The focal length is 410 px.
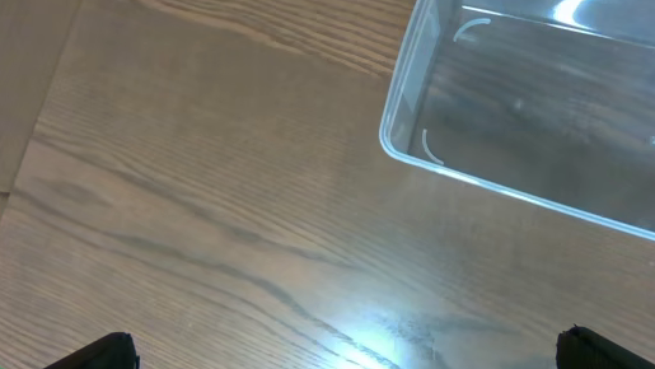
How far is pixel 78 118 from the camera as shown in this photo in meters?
0.509

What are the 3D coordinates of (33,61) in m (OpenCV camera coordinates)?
(-0.334, -0.140, 0.503)

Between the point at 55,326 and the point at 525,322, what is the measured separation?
508 mm

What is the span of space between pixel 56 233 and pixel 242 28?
31.8 cm

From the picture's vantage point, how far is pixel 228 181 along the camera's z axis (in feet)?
1.473

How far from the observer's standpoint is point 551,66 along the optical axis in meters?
0.374

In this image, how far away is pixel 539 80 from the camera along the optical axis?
37.5 centimetres

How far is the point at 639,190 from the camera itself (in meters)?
0.342

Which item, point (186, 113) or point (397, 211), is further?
point (186, 113)

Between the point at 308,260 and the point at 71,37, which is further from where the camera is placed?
the point at 71,37

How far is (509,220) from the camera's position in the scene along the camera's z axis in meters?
0.368

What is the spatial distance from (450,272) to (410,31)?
0.707 feet

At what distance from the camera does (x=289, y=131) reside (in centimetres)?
43.7

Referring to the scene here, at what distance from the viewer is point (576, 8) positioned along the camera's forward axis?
1.135 feet

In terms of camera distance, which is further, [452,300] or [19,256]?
[19,256]

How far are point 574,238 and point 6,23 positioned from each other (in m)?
0.614

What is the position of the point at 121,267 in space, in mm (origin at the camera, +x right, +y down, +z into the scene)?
(-227, 93, 471)

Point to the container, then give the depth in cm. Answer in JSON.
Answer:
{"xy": [586, 113], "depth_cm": 36.1}
